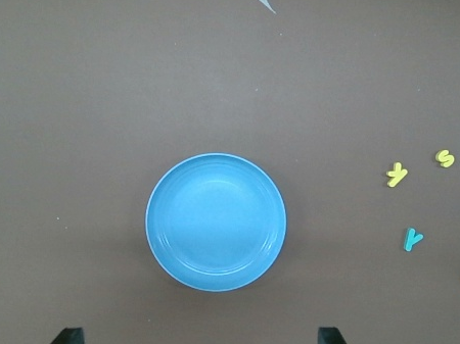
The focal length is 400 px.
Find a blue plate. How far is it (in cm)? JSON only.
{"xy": [216, 208], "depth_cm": 57.3}
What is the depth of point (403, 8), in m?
0.560
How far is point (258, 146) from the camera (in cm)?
57.3
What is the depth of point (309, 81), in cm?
56.6
